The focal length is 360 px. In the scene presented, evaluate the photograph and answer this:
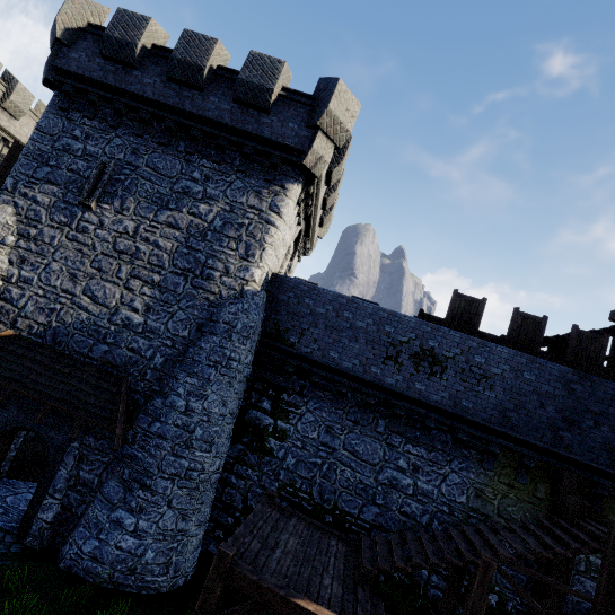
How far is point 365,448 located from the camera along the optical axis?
12.4 meters

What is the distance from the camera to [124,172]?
488 inches

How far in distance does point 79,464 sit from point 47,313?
16.2ft

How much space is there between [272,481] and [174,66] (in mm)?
14732

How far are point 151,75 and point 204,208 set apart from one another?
525 cm

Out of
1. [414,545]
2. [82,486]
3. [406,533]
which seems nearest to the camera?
[414,545]

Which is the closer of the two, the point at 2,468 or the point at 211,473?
the point at 211,473

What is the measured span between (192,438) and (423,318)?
29.1 ft

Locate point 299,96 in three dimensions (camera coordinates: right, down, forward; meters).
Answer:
(-0.30, -7.48, 12.51)

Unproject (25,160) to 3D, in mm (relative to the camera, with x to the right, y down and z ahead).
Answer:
(-10073, -5243, 12361)

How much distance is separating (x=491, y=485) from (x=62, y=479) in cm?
1315

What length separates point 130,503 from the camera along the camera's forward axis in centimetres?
1022

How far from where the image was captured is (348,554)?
32.1ft

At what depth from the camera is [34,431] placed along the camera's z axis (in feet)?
36.3

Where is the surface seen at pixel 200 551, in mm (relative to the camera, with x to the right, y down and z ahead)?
(-3666, 8256, 12438)

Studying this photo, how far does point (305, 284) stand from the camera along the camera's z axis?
1335cm

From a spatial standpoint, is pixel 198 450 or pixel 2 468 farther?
pixel 2 468

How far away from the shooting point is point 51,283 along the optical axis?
11775mm

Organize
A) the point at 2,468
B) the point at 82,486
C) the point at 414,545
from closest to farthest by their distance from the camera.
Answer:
1. the point at 414,545
2. the point at 82,486
3. the point at 2,468

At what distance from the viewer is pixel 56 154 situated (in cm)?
1243

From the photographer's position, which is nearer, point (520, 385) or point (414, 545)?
point (414, 545)

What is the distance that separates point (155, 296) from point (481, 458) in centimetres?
1181

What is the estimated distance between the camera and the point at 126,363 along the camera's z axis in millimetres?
11484
